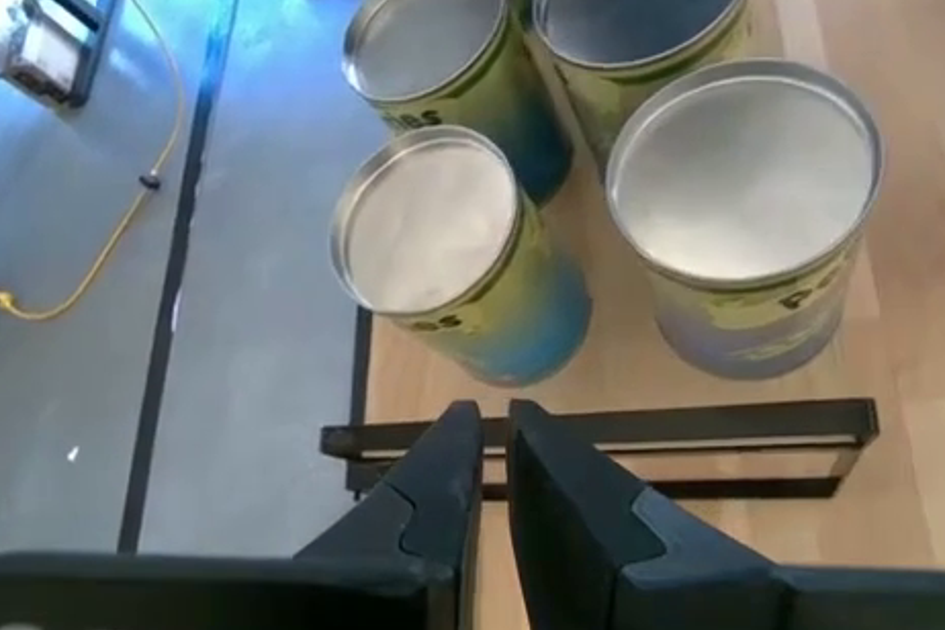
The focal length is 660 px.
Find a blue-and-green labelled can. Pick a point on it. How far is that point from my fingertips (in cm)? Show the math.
Where the fingertips would meet: pixel (490, 429), depth ≈ 11.0 cm
Blue-and-green labelled can: pixel (438, 68), depth ≈ 23.9 cm
Ahead = object depth − fingertip depth = 23.9 − 11.0 = 12.9 cm
Right of the fingertips ≈ -0.7 cm
Down from the fingertips ≈ -10.8 cm
Distance = √(ahead² + right² + down²) = √(12.9² + (-0.7)² + (-10.8)²) = 16.8 cm
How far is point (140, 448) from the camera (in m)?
1.728
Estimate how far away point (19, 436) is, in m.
1.956
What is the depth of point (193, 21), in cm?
235.5
